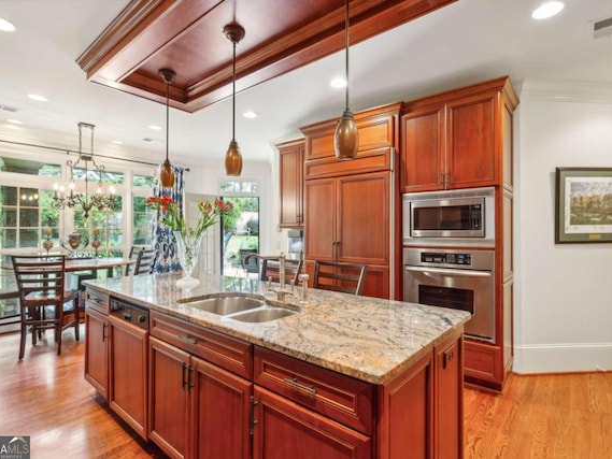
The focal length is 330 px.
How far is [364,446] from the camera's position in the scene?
40.4 inches

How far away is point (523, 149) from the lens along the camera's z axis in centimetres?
307

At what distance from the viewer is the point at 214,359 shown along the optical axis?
153cm

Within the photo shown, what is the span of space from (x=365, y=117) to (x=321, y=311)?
2.21m

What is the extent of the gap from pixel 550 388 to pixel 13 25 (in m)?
4.76

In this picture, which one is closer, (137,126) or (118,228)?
(137,126)

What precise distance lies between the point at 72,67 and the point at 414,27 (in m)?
2.64

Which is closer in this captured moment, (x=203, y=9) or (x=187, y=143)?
(x=203, y=9)

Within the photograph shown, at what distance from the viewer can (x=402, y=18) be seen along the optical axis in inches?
71.2

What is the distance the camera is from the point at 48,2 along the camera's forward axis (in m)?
1.90

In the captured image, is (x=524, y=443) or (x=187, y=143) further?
(x=187, y=143)

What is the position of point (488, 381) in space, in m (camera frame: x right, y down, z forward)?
(1.49, 1.24, 2.70)

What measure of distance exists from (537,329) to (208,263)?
5022mm

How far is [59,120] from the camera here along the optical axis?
3980 millimetres

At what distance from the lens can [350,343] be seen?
124 cm

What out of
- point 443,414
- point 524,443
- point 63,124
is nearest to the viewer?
point 443,414

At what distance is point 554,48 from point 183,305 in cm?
308

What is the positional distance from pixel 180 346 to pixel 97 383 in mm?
1282

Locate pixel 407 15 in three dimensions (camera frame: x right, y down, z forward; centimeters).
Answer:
(55, -115, 178)

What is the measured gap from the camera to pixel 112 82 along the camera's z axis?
8.59ft

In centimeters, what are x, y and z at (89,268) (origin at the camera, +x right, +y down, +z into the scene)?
(-248, 44, 378)

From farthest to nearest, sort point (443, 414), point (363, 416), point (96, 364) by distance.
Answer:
point (96, 364), point (443, 414), point (363, 416)

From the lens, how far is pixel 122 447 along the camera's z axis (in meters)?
2.05
